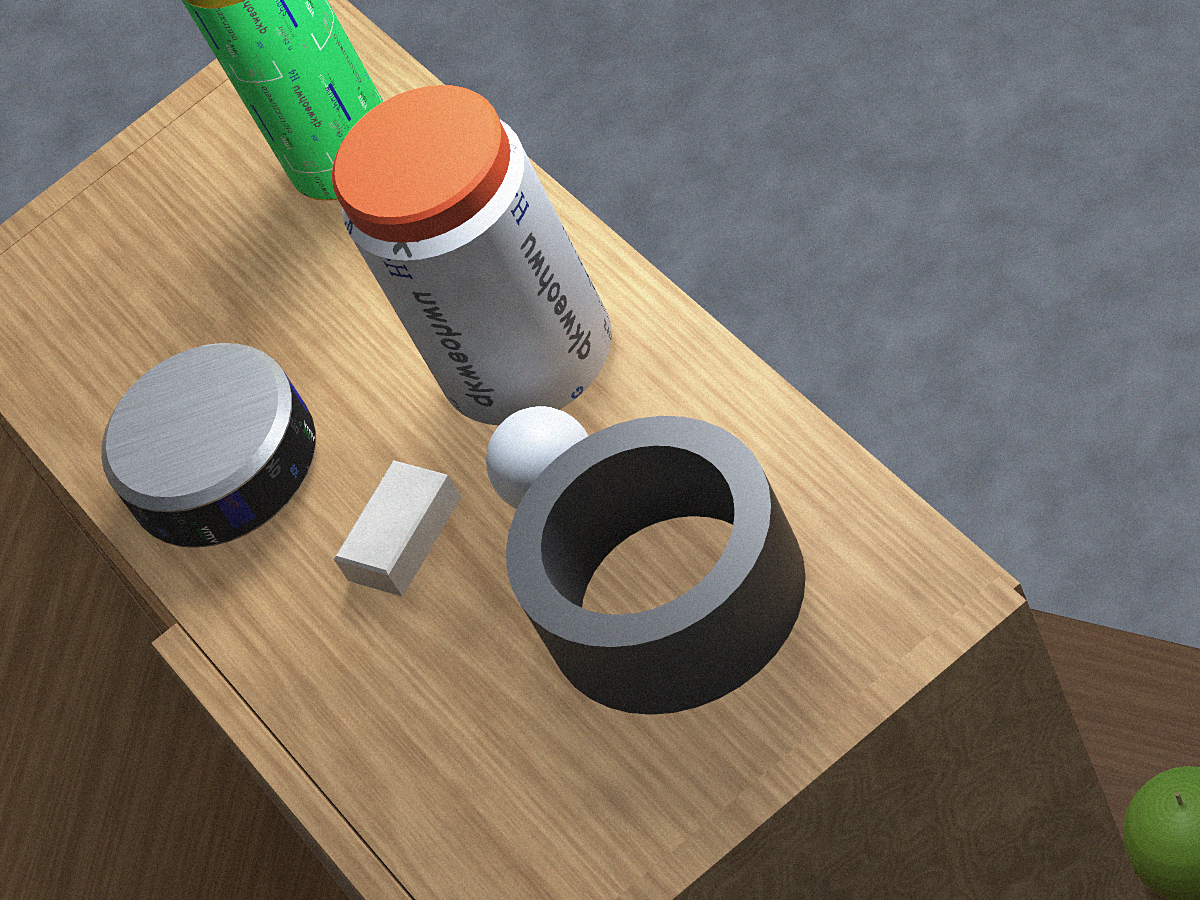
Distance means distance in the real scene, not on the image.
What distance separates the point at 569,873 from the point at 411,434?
231 mm

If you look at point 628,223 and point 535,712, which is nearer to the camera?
point 535,712

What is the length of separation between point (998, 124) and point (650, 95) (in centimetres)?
41.0

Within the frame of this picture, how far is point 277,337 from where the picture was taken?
1417 millimetres

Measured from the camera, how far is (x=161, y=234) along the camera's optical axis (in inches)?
58.18

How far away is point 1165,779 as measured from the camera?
1806 millimetres

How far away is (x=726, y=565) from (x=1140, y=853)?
0.664 m

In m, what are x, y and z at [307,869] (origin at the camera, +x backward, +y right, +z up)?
(-1.857, -0.165, -0.236)

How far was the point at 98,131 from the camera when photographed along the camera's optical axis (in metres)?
3.896

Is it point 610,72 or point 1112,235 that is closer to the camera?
point 1112,235

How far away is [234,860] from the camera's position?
1.774 m

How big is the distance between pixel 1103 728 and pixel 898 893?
0.663 metres

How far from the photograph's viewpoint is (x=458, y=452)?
4.416 ft

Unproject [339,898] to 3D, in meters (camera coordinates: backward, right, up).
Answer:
(-1.895, -0.150, -0.258)

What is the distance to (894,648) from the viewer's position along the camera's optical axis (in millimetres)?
1222

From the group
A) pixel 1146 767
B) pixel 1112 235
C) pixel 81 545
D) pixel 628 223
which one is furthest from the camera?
pixel 628 223

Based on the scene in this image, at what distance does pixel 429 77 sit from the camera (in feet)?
4.862
